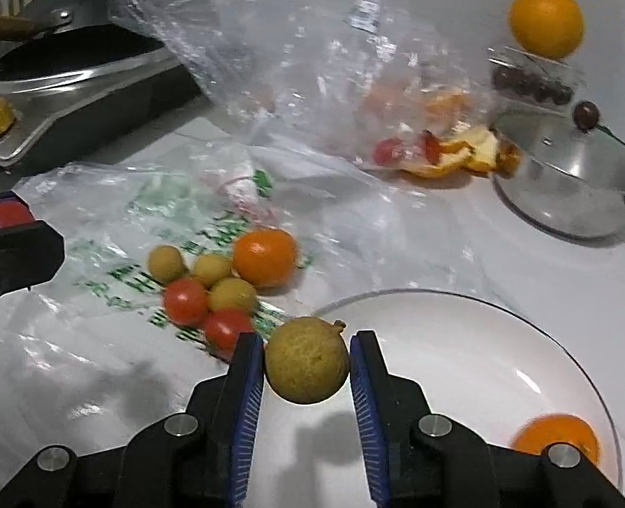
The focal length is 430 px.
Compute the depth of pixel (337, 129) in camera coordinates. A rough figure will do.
That's 36 cm.
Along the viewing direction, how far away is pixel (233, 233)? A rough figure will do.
I'd say 32 cm.
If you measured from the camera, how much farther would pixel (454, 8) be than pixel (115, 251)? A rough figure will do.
Pixel (454, 8) is 23 cm farther back.
